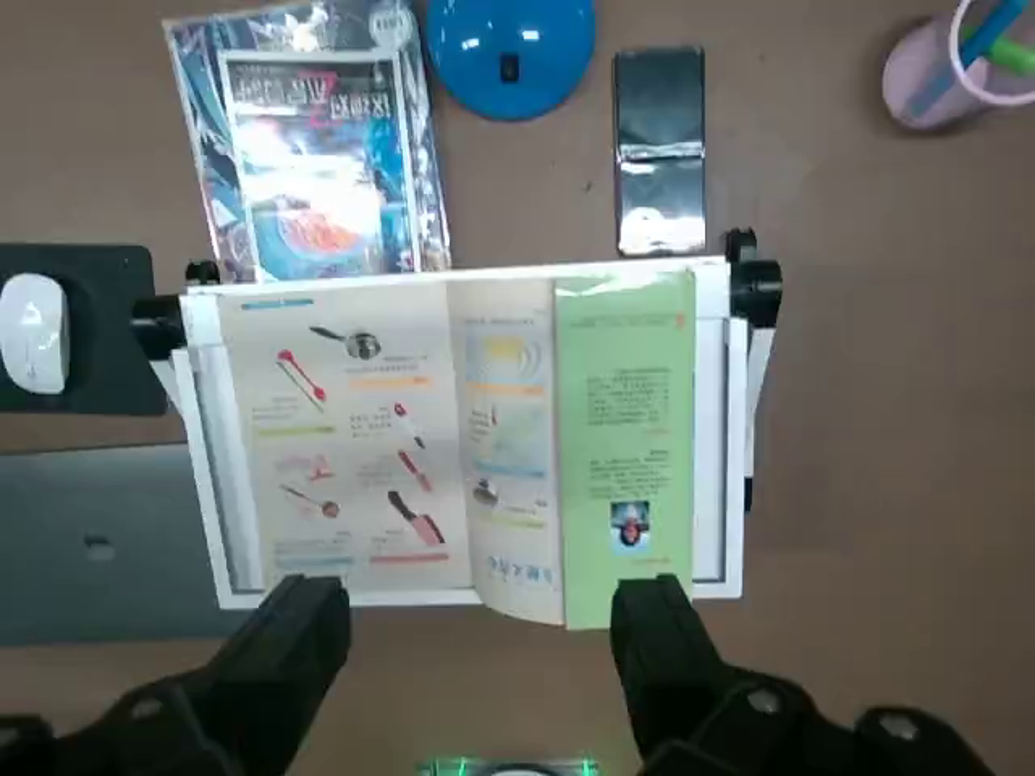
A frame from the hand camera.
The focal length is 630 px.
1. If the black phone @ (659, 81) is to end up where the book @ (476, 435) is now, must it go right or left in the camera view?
Left.
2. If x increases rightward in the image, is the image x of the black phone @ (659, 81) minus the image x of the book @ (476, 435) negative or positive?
Positive.
